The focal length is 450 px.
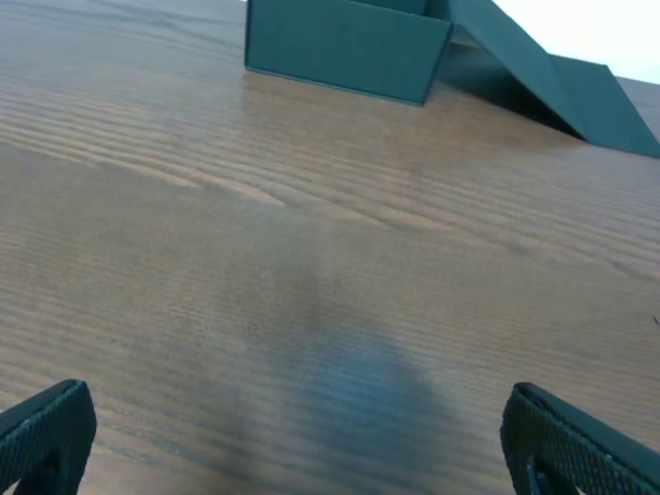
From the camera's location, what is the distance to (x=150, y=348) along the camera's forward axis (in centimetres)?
22.7

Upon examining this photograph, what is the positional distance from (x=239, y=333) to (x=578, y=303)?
22.2 centimetres

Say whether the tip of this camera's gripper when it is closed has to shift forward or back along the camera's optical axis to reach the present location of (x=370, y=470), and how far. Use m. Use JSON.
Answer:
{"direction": "forward", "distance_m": 0.115}

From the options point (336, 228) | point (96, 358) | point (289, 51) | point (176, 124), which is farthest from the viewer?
point (289, 51)

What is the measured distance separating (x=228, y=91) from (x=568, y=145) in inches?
12.78

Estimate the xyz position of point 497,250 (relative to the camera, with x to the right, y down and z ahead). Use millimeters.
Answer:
(117, 2, 325)

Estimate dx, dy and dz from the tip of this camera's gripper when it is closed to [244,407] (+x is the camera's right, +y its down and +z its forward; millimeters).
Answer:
(-34, 45, 122)

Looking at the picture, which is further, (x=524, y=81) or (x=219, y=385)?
(x=524, y=81)

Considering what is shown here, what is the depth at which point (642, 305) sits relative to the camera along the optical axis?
1.036ft

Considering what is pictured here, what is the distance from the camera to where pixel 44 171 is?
29.5 cm

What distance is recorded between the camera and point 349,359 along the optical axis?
24.6 centimetres

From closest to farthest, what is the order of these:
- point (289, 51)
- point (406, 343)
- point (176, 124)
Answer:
point (406, 343), point (176, 124), point (289, 51)

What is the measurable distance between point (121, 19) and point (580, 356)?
1.697 feet

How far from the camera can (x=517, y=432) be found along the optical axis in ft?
0.30

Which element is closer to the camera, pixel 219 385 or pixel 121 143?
pixel 219 385

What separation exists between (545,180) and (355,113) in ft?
0.57

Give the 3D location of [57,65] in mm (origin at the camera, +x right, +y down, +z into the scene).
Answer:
(-246, -165, 381)

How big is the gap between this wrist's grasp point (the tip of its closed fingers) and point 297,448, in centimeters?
13.1

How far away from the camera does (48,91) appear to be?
1.165ft

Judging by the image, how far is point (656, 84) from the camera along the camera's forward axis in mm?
580

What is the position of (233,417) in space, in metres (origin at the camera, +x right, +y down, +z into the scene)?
(-0.047, 0.082, 0.213)

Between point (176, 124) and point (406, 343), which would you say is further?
point (176, 124)

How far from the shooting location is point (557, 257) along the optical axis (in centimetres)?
33.1

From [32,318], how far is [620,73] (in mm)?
703

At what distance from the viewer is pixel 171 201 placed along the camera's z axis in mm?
298

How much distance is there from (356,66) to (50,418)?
1.321ft

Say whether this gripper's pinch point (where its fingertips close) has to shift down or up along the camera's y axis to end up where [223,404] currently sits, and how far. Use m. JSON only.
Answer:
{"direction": "down", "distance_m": 0.044}
